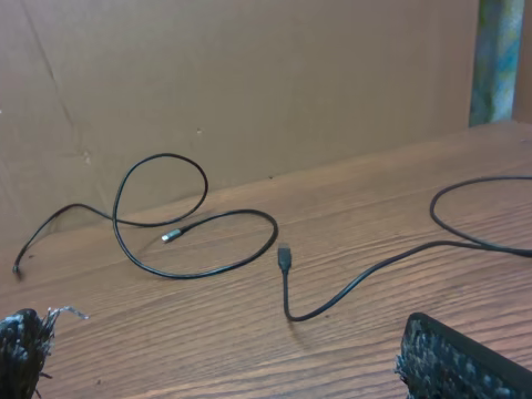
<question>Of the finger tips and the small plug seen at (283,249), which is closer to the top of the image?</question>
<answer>the small plug seen at (283,249)</answer>
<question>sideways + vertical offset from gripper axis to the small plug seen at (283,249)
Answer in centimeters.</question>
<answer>right by 6, then down by 16</answer>
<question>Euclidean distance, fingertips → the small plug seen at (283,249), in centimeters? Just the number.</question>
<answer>34</answer>
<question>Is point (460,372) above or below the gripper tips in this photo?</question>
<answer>below</answer>
